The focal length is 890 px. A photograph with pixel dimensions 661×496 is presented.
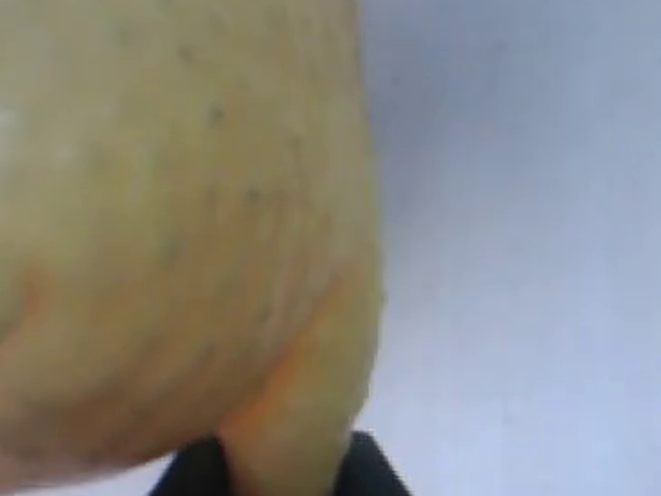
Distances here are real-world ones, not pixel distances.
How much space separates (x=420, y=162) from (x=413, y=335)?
0.031 meters

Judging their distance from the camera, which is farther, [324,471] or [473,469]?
[473,469]

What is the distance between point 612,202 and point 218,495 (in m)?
0.103

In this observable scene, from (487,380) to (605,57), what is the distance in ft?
0.206

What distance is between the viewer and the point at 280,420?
3.71 inches

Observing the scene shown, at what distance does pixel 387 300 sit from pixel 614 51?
6.2 cm

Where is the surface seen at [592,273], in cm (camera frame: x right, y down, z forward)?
(4.8, 0.5, 16.9)

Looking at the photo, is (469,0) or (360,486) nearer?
(360,486)

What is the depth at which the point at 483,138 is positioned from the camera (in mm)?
163

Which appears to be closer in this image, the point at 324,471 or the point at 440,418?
the point at 324,471

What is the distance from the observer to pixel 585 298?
16.8 centimetres

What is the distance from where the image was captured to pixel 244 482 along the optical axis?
3.80 inches

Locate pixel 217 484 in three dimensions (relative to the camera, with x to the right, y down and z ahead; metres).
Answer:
(-0.013, 0.026, 0.098)

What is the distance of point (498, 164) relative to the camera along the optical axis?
0.538 ft

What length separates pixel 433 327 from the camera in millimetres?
162

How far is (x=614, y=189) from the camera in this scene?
0.169 m

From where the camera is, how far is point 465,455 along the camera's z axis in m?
0.164

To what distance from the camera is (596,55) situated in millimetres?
168

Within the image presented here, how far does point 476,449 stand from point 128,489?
0.063 metres

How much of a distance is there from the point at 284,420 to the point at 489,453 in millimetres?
80

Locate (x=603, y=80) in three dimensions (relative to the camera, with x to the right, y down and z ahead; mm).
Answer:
(50, -31, 168)
